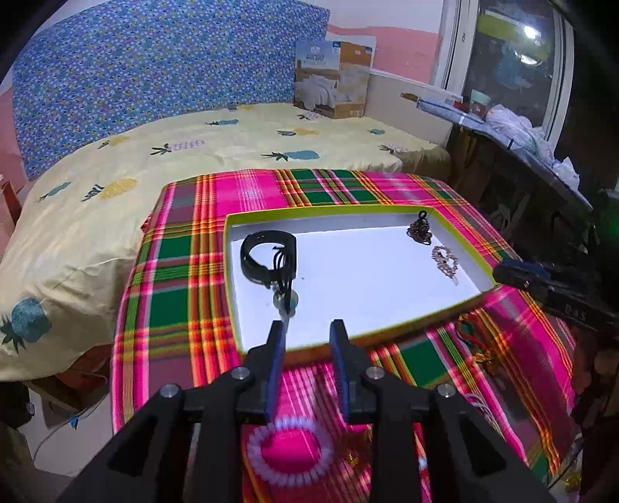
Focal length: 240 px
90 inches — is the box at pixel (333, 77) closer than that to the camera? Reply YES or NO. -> YES
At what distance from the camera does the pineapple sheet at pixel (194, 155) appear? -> 24.1 inches
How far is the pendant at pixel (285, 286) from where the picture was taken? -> 7.9 inches
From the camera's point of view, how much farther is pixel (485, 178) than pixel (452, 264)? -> 28.1 inches
